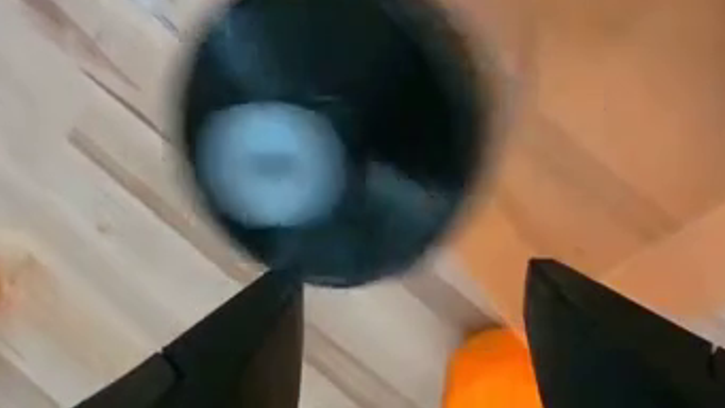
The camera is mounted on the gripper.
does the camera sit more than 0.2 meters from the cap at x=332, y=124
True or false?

false

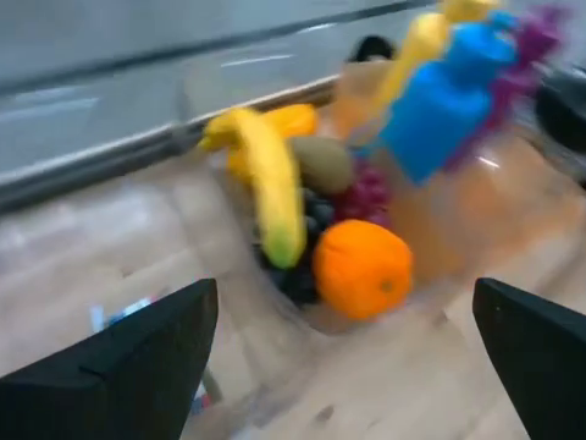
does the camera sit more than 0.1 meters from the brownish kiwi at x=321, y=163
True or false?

true

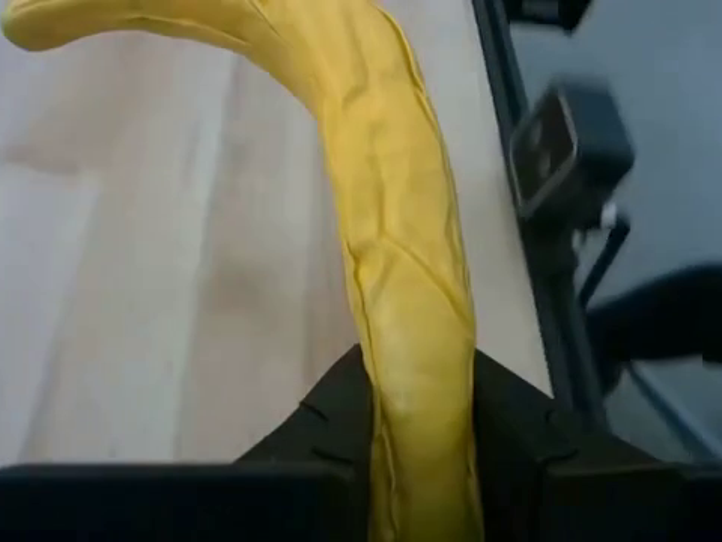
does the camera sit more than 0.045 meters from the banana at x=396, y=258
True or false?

true

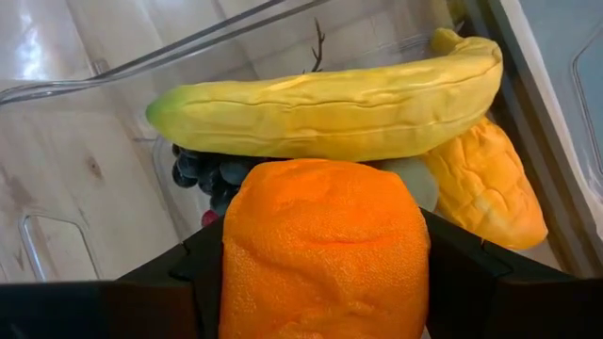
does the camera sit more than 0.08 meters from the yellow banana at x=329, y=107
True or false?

true

